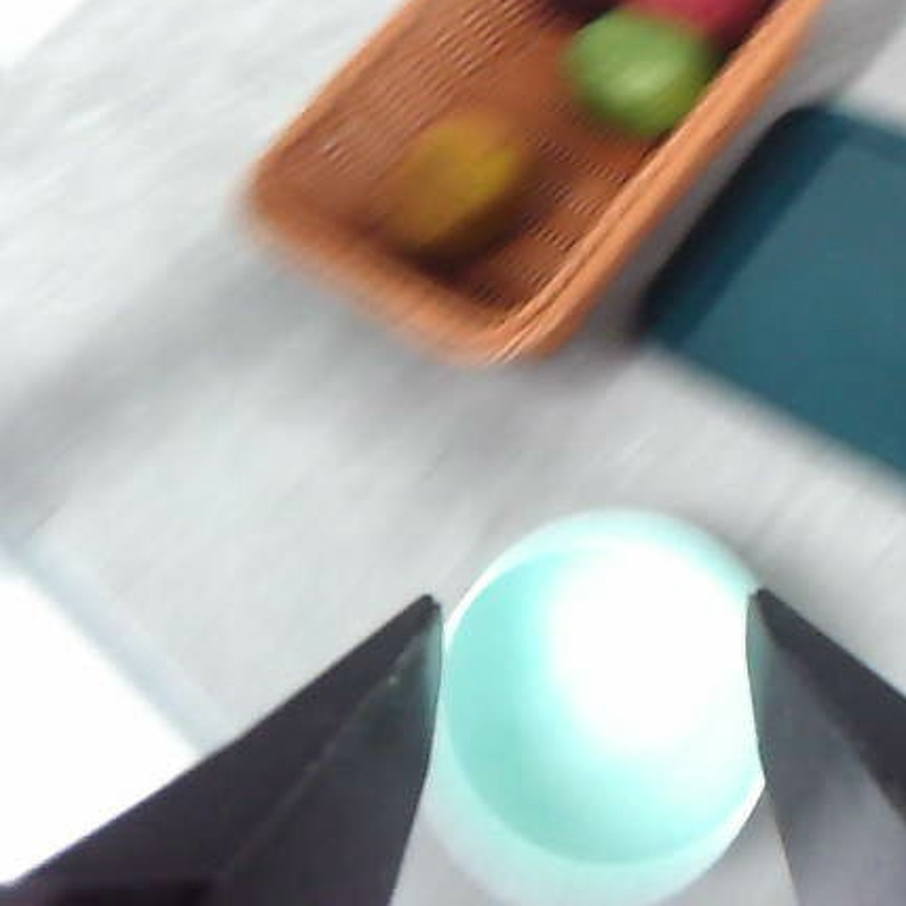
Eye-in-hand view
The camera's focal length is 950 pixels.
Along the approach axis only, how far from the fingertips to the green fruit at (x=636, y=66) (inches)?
14.1 inches
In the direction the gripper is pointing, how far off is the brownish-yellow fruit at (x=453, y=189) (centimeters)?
34.1 centimeters
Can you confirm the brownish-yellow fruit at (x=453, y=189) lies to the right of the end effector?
No
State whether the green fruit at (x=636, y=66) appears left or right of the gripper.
Right
